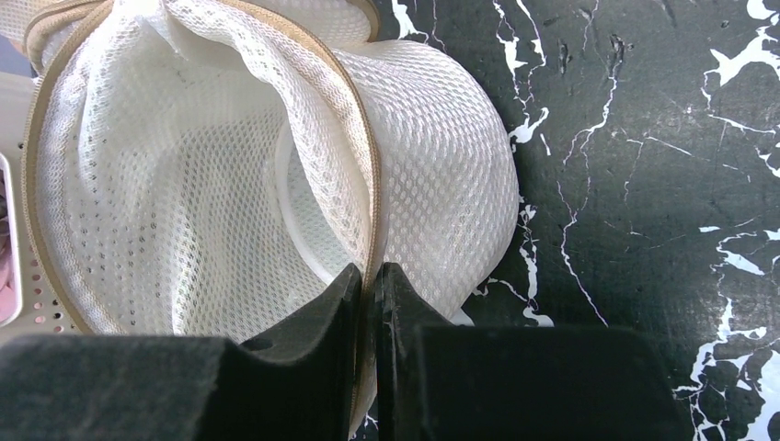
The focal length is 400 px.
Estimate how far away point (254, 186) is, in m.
0.20
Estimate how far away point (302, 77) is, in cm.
12.7
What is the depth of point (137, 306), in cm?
16.9
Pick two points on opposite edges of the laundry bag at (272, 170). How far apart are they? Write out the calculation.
Actual size ~ 20.1 cm
Opposite edges: (23, 170), (515, 170)
Apparent size = 515 - 23 = 492 px
